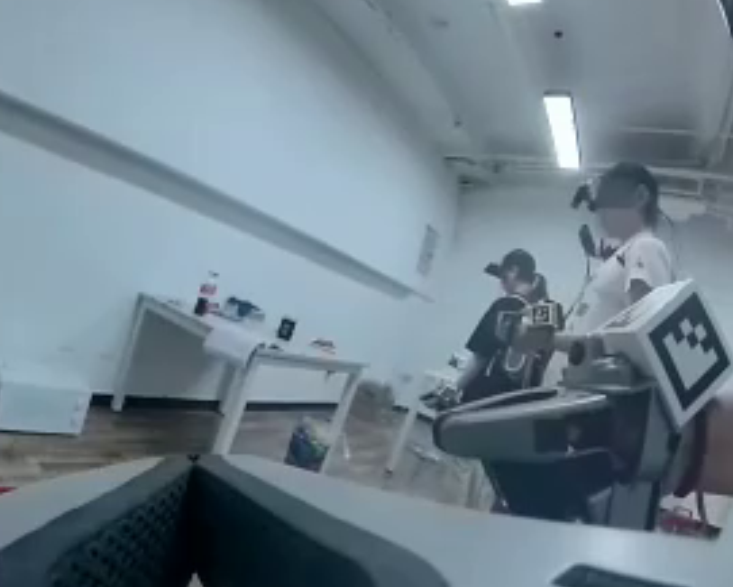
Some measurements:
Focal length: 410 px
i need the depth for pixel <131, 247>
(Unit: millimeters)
1996mm
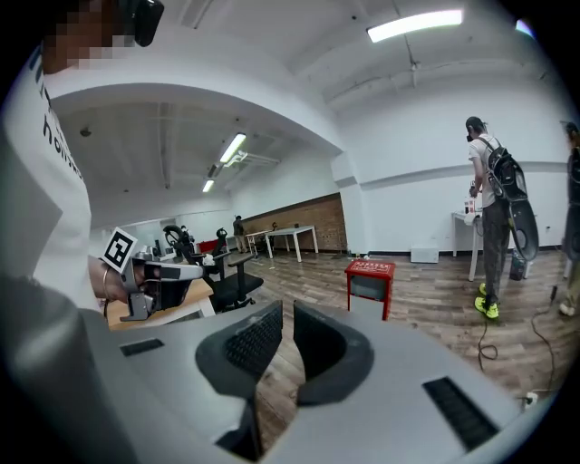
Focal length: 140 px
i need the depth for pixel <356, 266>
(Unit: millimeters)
1043mm
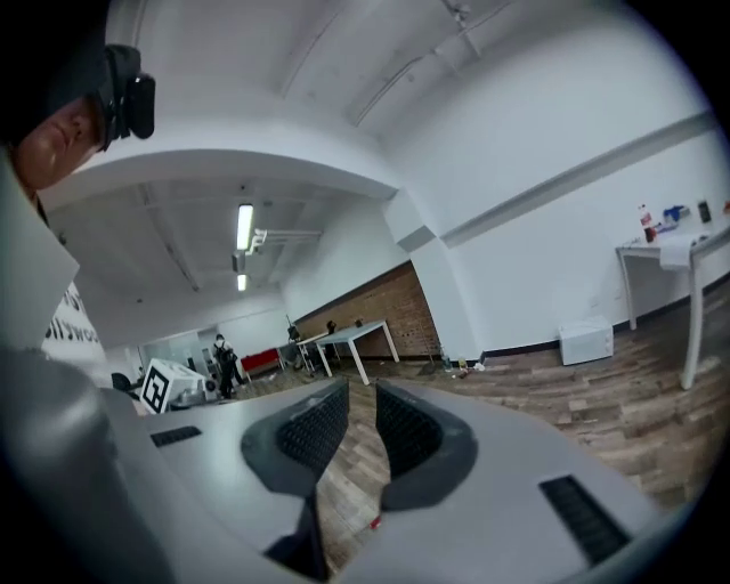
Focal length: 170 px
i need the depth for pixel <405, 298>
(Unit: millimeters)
2415mm
